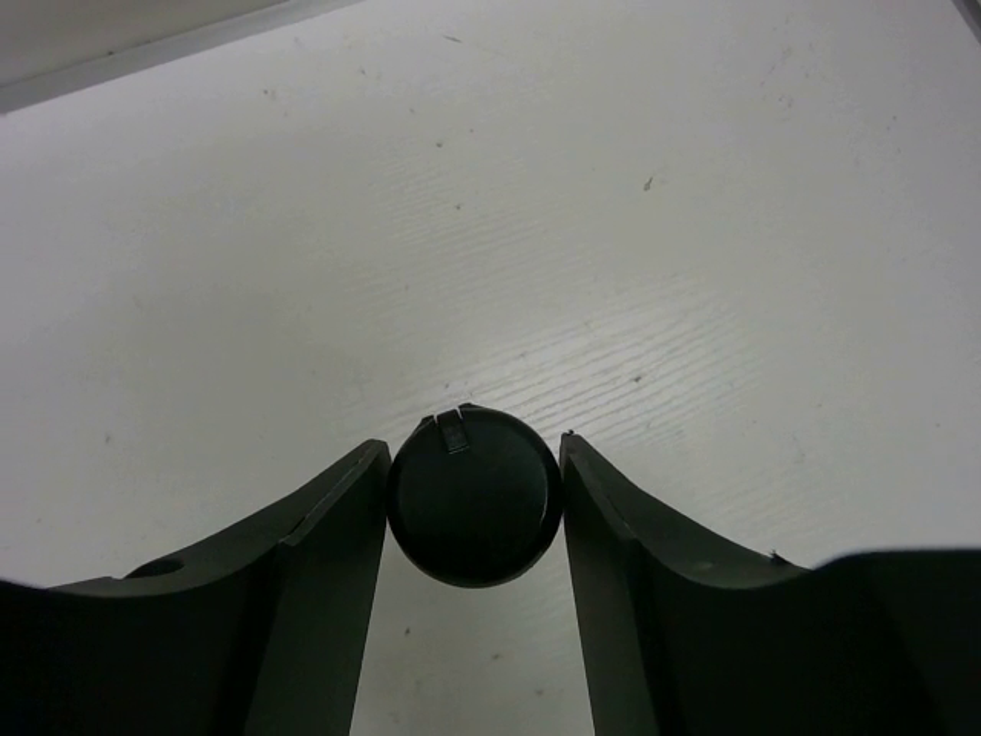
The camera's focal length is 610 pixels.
width across the black-capped bottle = 39 mm
the black-capped bottle depth = 132 mm
